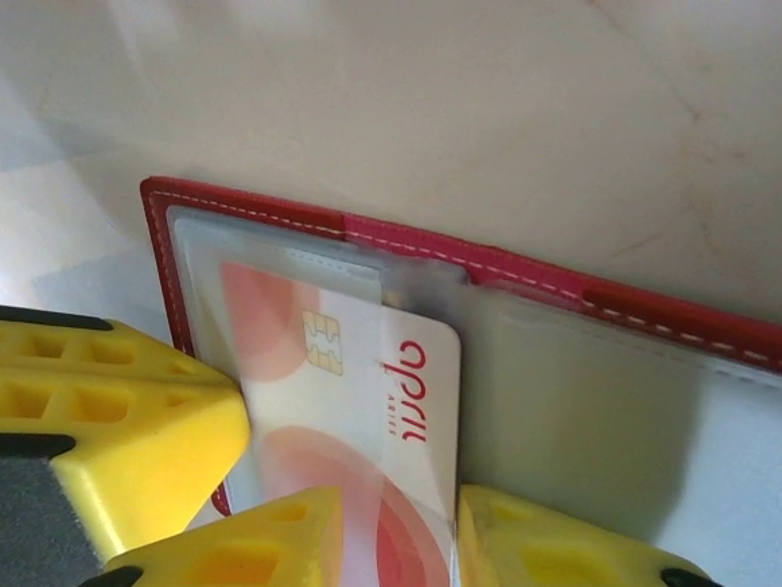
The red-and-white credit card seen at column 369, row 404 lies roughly 20 millimetres from the fingertips.
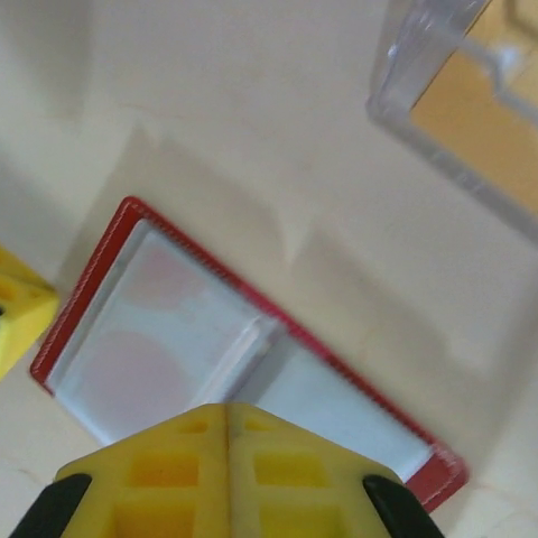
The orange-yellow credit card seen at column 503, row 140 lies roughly 105 millimetres from the fingertips.
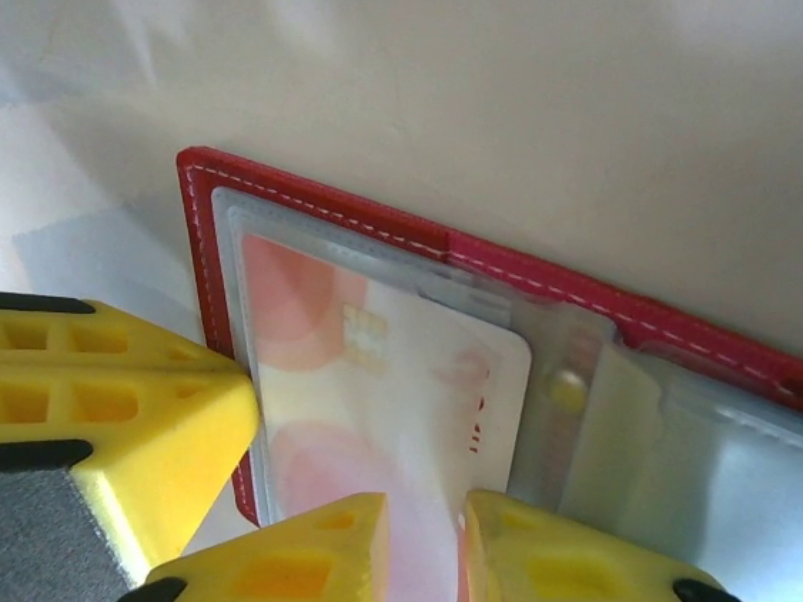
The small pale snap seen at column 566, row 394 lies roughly 35 millimetres from the fingertips.
